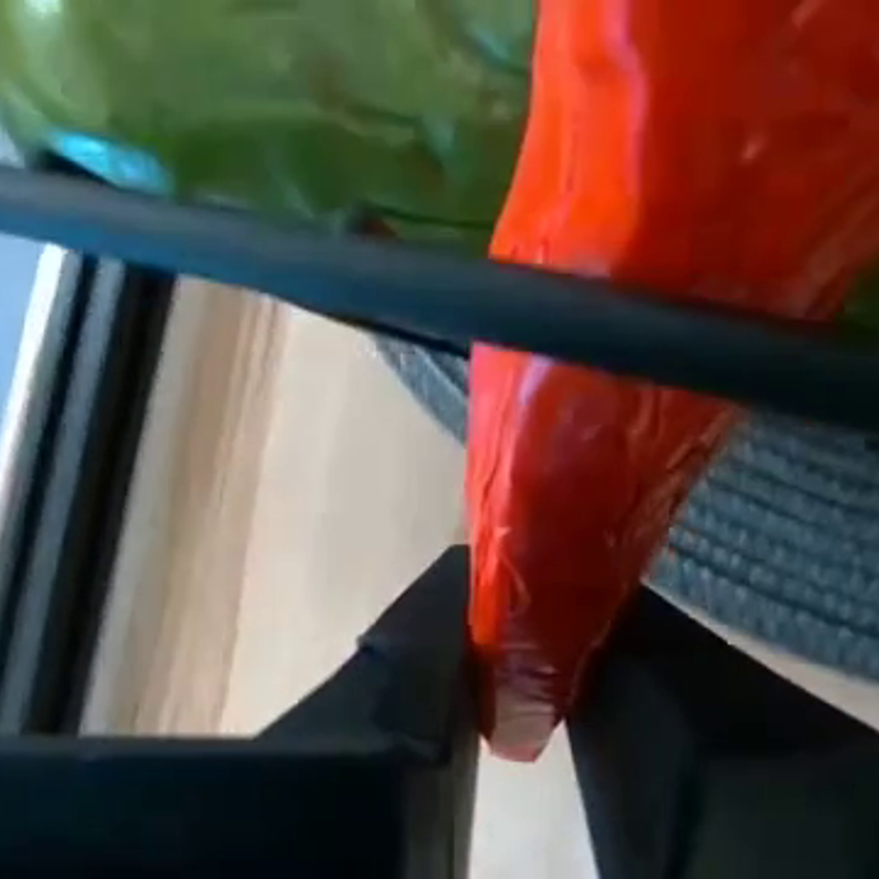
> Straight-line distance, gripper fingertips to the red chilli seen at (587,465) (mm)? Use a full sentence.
The distance from the fingertips to the red chilli seen at (587,465) is 51 mm.
